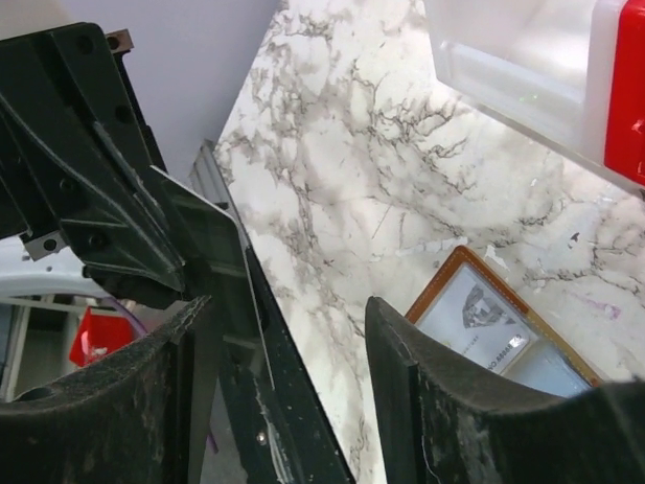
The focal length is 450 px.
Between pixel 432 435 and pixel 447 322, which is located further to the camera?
pixel 447 322

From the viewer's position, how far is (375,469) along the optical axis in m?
0.291

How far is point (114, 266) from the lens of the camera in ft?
0.674

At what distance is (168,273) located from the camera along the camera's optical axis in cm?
18.0

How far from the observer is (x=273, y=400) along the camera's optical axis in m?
0.401

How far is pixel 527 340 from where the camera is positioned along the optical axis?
22.3 cm

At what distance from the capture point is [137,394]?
7.3 centimetres

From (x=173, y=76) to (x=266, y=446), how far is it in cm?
51.0

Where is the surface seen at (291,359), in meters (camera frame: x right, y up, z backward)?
(-0.028, -0.103, -0.396)

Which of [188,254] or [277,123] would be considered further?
[277,123]

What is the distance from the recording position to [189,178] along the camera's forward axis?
0.743 meters

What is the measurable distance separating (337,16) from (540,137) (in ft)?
0.946

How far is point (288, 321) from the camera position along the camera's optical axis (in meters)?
0.413

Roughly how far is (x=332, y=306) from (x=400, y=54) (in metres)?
0.207

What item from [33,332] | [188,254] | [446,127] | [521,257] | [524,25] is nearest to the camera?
[188,254]

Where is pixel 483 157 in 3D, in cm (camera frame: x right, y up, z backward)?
(9.6, 5.1, -27.5)

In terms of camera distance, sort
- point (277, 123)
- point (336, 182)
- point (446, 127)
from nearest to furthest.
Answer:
point (446, 127), point (336, 182), point (277, 123)

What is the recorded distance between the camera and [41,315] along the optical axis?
93.31 inches

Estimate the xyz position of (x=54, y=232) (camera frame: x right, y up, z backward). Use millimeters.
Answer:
(-131, 5, -217)

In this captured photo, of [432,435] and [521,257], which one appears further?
[521,257]

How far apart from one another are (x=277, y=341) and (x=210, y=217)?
0.954ft

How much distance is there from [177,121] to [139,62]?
98mm

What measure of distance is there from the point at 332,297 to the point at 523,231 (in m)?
0.165
